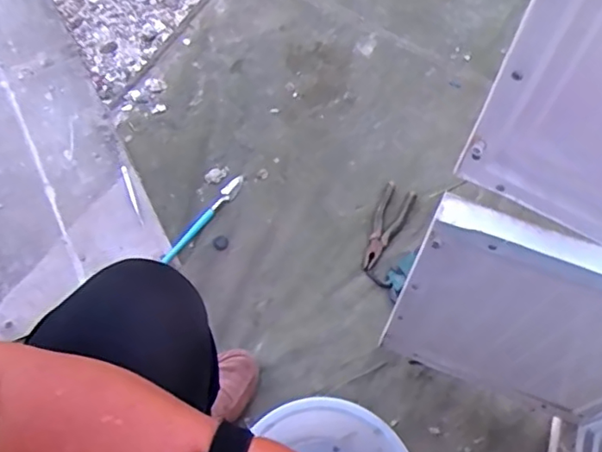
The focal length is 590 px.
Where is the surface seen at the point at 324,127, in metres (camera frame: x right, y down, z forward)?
(0.045, -0.187, 1.126)

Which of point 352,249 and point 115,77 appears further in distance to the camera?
point 115,77

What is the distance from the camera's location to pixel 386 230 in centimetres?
101.2

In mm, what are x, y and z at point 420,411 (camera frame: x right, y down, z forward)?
(179, 279, 894)

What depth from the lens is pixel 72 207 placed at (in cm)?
104.6

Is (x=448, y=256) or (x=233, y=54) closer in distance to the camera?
(x=448, y=256)

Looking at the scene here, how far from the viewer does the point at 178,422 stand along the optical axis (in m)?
0.343

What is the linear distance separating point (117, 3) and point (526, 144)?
1159mm

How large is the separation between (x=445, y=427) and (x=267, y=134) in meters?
0.604

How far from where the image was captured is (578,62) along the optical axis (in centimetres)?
38.5

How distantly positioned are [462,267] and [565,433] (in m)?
0.439

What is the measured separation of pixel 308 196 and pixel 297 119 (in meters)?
0.174

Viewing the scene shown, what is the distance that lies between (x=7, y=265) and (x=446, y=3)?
3.280 feet

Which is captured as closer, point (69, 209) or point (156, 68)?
point (69, 209)

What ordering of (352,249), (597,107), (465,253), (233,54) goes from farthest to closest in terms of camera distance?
(233,54) > (352,249) > (465,253) > (597,107)

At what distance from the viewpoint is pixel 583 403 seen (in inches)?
31.06

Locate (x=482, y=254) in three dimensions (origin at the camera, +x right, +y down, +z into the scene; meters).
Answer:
(0.165, 0.026, 0.541)

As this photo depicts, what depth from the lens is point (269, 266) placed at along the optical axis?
99.9 cm

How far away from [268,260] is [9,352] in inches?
26.66

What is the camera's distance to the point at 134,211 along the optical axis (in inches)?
40.39

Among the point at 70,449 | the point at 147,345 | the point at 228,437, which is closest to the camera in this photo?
the point at 70,449

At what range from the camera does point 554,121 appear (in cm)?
43.7

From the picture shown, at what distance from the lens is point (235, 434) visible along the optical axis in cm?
35.2
